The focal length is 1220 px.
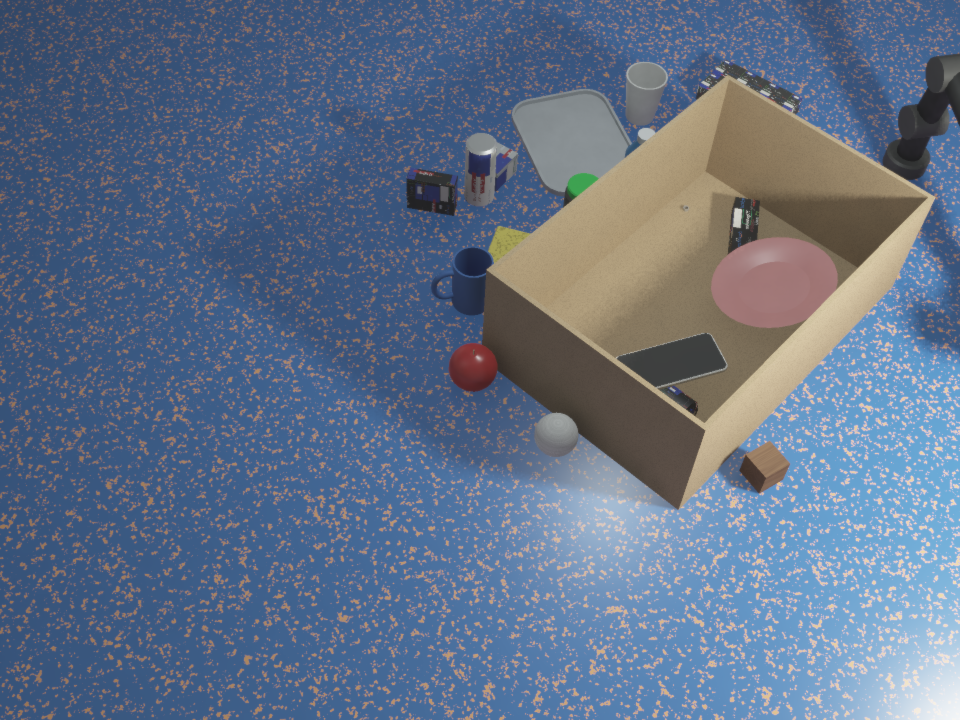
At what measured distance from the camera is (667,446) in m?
1.730

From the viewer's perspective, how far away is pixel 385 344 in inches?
77.84

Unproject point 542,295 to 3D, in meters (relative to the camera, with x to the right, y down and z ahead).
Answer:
(0.102, -0.105, 1.986)

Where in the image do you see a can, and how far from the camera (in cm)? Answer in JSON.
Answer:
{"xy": [480, 169], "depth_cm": 208.2}

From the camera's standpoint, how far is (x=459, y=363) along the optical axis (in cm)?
188.2

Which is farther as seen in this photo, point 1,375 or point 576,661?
point 1,375

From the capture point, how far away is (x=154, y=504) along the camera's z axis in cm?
179.2

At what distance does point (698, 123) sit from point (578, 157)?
258mm

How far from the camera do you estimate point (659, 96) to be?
7.351 ft

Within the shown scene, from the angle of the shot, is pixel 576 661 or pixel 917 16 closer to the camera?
pixel 576 661

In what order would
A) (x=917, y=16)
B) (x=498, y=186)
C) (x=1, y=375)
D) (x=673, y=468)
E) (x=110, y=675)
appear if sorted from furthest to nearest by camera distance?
(x=917, y=16) → (x=498, y=186) → (x=1, y=375) → (x=673, y=468) → (x=110, y=675)

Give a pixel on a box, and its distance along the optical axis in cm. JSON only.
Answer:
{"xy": [432, 191], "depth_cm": 210.6}

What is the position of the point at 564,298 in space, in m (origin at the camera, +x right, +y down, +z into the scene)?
(0.141, -0.103, 2.042)

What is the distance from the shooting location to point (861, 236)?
2.054 metres

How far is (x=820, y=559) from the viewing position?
5.827ft

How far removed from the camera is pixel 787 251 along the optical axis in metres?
2.029

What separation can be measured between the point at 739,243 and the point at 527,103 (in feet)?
1.676

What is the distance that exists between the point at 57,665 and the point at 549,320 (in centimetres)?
82.2

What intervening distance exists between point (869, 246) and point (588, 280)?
0.475 m
